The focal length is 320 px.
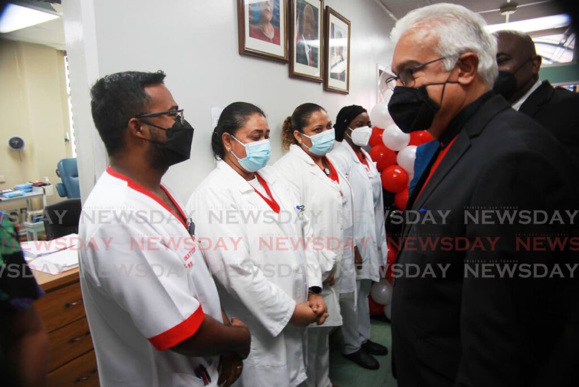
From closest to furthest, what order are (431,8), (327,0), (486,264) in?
(486,264), (431,8), (327,0)

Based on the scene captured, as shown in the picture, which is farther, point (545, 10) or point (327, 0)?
point (545, 10)

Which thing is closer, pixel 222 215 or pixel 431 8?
pixel 431 8

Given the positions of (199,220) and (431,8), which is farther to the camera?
(199,220)

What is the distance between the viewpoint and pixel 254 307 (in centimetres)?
129

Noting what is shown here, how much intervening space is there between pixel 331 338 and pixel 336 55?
2.42 metres

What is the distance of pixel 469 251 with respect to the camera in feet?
2.29

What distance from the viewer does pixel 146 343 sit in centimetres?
93

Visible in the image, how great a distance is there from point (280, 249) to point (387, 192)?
1802 mm

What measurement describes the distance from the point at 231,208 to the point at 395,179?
6.00 feet

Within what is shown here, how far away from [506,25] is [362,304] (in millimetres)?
5269

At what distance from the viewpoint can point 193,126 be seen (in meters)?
1.50

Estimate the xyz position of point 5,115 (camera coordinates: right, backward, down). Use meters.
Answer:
(-0.69, -0.77, -0.19)

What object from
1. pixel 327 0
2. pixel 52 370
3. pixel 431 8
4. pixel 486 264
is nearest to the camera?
pixel 486 264

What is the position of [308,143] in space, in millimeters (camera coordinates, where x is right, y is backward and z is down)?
(122, -2043, -325)

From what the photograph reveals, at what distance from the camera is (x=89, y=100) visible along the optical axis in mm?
1173

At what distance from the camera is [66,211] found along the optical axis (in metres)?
2.12

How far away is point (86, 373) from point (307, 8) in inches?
98.0

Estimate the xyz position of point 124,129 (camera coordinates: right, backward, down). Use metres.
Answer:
(-0.49, -0.94, -0.19)

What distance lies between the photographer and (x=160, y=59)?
1.34 m

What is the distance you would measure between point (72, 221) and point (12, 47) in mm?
1796

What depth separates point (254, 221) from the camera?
4.58 ft

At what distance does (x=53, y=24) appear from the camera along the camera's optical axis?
4.66ft
